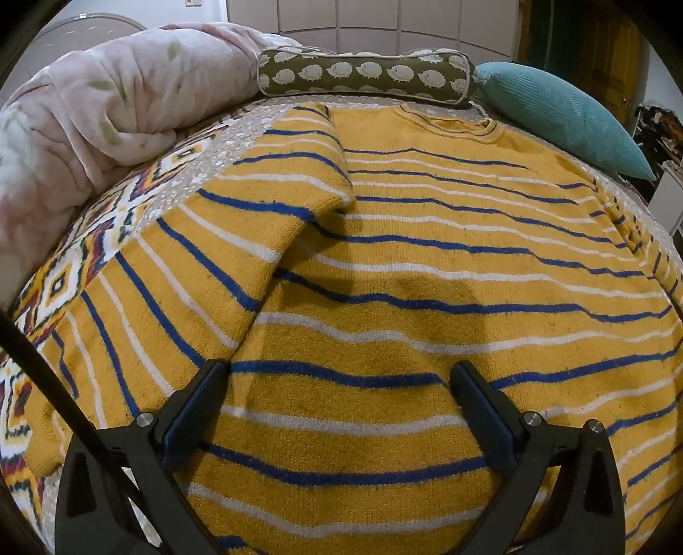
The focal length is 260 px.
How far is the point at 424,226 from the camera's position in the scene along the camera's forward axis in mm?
148

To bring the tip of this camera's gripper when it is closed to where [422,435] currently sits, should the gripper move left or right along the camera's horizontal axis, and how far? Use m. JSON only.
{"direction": "right", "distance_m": 0.031}

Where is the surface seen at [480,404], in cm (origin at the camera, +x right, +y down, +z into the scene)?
(5.0, 4.2, 7.7)

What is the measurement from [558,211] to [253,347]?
0.254 meters

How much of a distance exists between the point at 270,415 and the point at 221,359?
3.2 centimetres

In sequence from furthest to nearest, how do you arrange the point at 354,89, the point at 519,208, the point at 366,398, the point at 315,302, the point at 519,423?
the point at 354,89 > the point at 519,208 > the point at 315,302 > the point at 366,398 > the point at 519,423

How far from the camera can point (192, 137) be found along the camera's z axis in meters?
0.340

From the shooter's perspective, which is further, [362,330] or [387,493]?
[362,330]

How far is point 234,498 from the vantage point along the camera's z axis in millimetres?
68

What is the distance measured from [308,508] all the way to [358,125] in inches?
12.60

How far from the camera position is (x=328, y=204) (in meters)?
0.129

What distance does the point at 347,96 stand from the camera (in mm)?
393

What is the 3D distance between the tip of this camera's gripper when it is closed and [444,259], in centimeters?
7.7

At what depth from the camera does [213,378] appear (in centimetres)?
8.8

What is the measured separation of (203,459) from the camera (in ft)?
0.247

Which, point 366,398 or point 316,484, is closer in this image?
point 316,484

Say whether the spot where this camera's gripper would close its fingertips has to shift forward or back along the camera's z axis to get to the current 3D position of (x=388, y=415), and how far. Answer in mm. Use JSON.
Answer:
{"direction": "back", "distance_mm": 40}

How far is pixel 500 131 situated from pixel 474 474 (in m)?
0.357

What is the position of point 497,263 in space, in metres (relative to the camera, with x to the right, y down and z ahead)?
(0.092, -0.014, 0.133)

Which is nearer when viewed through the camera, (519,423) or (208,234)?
(519,423)

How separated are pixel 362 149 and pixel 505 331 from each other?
0.609 feet

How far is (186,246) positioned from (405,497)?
0.547ft

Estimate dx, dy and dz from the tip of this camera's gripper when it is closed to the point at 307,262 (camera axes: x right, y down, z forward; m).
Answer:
(-0.016, -0.047, 0.003)

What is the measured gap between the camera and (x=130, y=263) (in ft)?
0.454

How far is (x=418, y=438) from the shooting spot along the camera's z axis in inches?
3.28

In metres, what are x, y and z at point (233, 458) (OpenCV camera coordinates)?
(-0.040, 0.064, 0.077)

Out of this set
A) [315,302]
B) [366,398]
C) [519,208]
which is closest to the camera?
[366,398]
